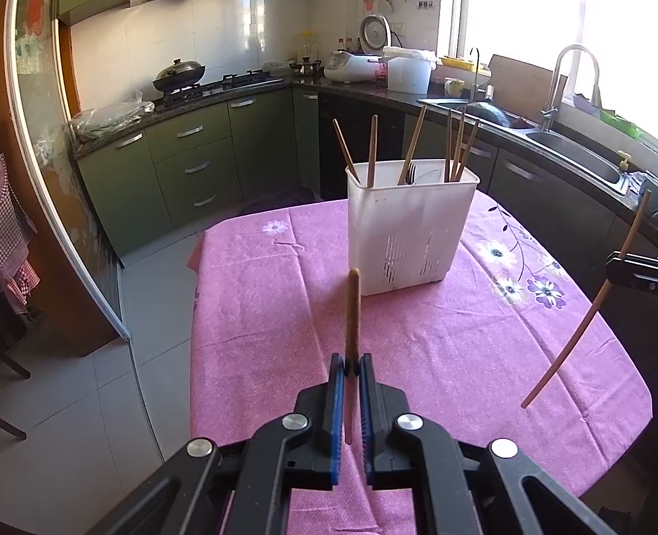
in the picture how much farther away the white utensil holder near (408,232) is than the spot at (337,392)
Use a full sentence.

Relative to the spot at (337,392), the white utensil holder near (408,232) is further back by 233 mm.

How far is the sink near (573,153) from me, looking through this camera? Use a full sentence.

The sink near (573,153) has a depth from the camera of 820 mm.

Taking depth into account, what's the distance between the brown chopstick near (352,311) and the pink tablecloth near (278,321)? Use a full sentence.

The direct distance between the brown chopstick near (352,311) and the pink tablecloth near (278,321) works out to 245 mm.

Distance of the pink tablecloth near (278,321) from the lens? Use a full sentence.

In this image, the depth of the pink tablecloth near (278,321) is roughly 361 mm.

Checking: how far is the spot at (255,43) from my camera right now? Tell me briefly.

The spot at (255,43) sits 1680 mm from the camera.

